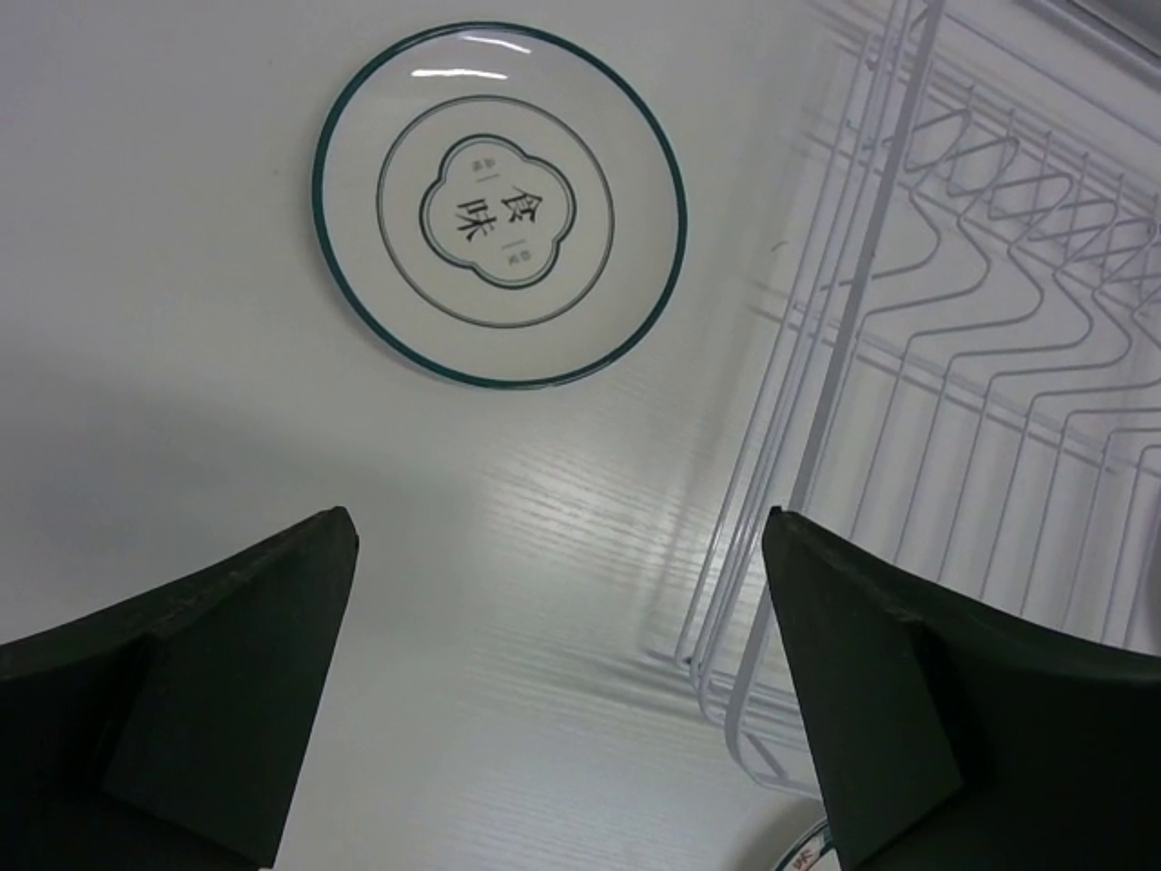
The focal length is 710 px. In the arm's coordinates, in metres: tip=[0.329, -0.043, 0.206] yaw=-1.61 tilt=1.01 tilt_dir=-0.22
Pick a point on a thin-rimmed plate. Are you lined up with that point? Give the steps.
Thin-rimmed plate: pixel (497, 195)
Spot straight below the gripper: (452, 523)
Gap right in the picture ≈ 0.019 m
Gap up in the picture ≈ 0.161 m
Picture right, in the arm's axes = (cos(yaw), sin(yaw)) = (cos(-1.61), sin(-1.61)) = (-0.039, -0.999)
Picture up, in the arm's axes = (-sin(yaw), cos(yaw)) = (0.999, -0.039)
Move = gap right × picture right + gap up × picture up = 0.019 × (-0.039, -0.999) + 0.161 × (0.999, -0.039) = (0.160, -0.025) m
Goal = tip + move = (0.329, -0.043) + (0.160, -0.025) = (0.489, -0.068) m
Length of the move = √(0.160² + (-0.025)²) = 0.162 m
Lined up (within 0.02 m)? 0.162 ≥ 0.02, so no
